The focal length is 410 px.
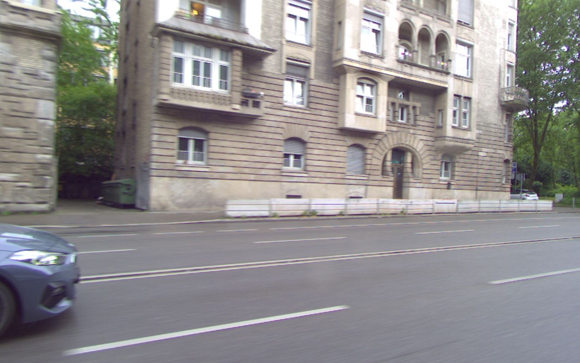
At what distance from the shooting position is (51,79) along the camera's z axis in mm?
16328

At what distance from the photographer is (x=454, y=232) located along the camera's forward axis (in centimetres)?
1294

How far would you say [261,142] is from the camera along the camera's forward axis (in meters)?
21.0

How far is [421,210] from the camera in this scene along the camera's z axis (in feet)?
75.4

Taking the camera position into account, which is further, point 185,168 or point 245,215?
point 185,168

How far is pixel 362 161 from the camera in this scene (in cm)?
2473

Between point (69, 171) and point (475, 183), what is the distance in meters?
32.4

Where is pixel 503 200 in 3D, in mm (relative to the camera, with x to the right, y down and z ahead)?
(14241, 1199, 27362)

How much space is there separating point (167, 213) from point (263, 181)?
5.82m

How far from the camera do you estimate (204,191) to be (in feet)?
64.3

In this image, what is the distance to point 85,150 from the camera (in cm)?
3042

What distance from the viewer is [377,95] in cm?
2409

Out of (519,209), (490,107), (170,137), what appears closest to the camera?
(170,137)

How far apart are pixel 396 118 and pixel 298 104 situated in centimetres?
720

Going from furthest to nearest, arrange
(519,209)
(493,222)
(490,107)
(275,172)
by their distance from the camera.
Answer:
(490,107)
(519,209)
(275,172)
(493,222)

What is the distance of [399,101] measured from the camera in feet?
86.0

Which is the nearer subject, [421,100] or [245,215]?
[245,215]

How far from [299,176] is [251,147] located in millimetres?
3223

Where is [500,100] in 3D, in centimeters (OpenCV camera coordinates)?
(1592, -591, 3107)

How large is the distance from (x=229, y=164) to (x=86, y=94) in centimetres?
1567

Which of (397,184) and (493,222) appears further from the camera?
(397,184)

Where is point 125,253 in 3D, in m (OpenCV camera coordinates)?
(-3.24, 1.36, 8.09)

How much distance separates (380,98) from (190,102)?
11.6 metres
